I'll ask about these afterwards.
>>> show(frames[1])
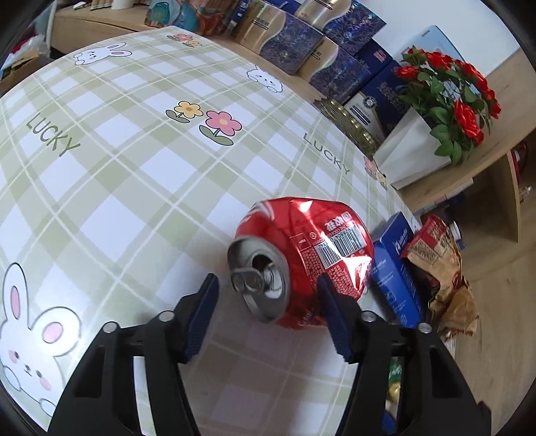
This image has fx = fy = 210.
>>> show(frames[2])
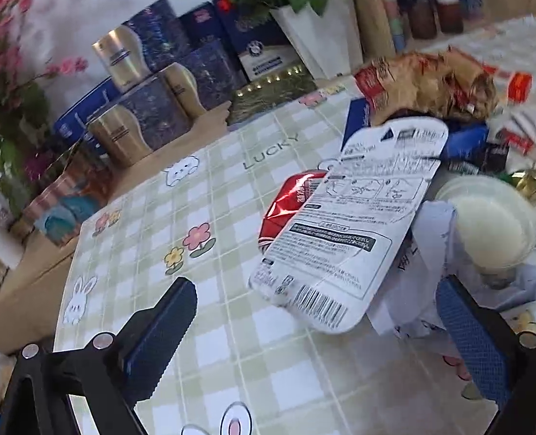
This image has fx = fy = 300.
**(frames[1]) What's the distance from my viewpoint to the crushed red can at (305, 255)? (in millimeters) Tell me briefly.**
113 mm, roughly.

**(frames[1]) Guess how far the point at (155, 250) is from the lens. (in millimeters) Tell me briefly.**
Somewhere near 115 mm.

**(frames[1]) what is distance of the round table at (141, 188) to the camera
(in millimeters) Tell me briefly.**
It's about 125 mm away.

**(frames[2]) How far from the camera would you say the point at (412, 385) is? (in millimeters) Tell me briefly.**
About 164 mm.

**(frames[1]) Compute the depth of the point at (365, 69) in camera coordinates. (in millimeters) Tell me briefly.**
Maybe 414 mm.

